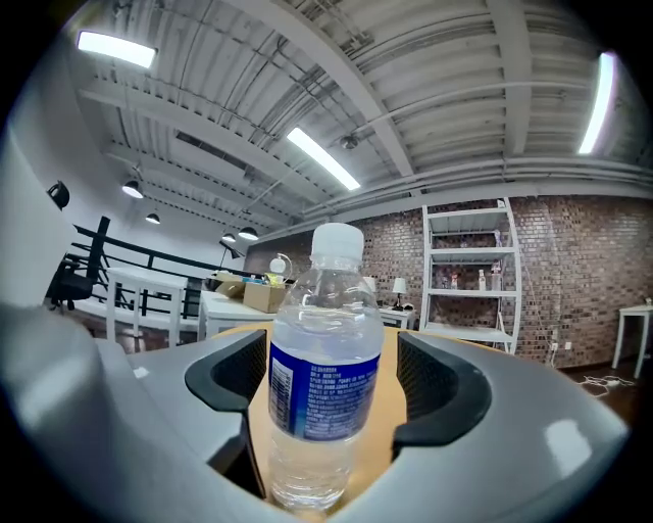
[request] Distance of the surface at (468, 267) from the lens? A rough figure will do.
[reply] 1.6 m
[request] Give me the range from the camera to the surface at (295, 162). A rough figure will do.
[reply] 2.5 m
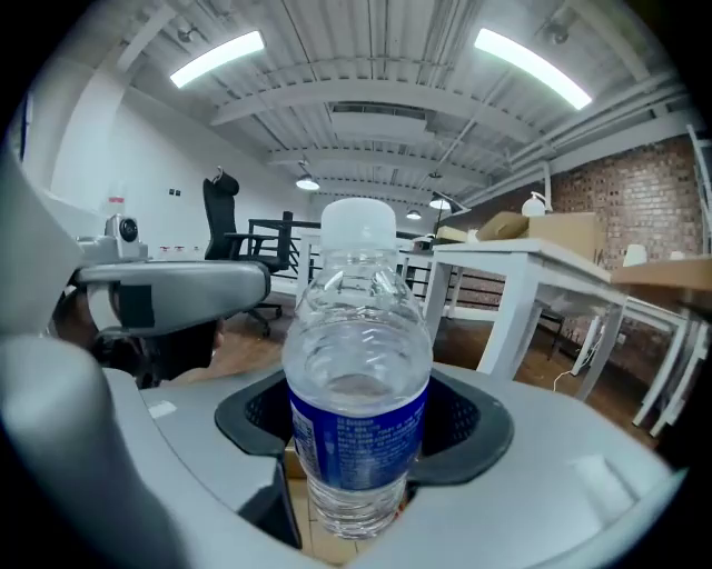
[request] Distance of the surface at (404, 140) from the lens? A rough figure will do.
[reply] 2.3 m
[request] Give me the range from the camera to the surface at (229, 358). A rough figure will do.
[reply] 0.8 m
